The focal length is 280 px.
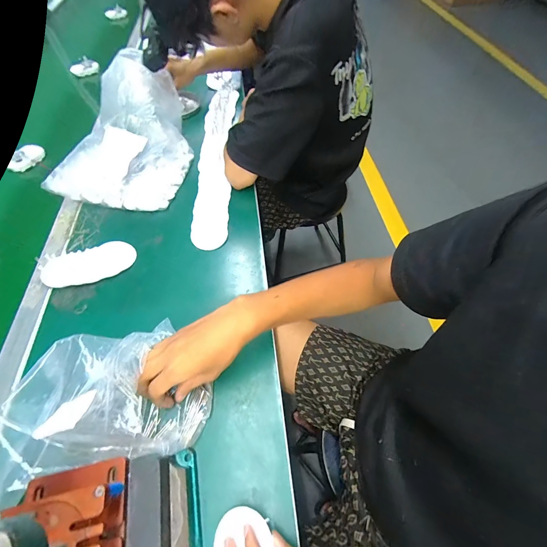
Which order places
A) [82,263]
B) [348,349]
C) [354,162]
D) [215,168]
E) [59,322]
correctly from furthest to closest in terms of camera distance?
[354,162] → [215,168] → [348,349] → [82,263] → [59,322]

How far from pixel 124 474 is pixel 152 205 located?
1.443 feet

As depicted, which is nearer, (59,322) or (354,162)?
(59,322)

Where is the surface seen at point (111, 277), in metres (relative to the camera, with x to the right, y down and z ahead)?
(-0.264, 0.006, 0.464)

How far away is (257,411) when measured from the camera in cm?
35.7

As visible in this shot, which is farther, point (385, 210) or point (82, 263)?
point (385, 210)

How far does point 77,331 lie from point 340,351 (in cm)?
43.9

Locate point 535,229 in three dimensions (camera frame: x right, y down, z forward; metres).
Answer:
(0.191, -0.032, 0.207)

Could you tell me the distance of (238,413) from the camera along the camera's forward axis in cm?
35.6

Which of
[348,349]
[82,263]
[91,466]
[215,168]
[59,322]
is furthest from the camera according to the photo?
[215,168]

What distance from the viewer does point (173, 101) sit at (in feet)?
2.053

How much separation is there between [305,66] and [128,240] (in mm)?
422

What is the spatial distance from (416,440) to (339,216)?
843 millimetres

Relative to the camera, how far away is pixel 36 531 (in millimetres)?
158

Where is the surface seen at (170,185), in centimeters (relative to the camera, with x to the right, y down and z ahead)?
(-20.8, -17.8, 58.1)

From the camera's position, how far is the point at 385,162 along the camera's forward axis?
170.5 centimetres

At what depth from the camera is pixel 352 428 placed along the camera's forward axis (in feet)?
1.579

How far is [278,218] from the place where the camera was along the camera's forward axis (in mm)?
882

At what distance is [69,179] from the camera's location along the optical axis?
563 mm

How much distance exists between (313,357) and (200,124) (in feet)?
2.024

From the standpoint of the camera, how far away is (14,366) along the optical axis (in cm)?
38.2

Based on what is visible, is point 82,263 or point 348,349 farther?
point 348,349

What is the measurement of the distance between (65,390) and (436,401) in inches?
16.79
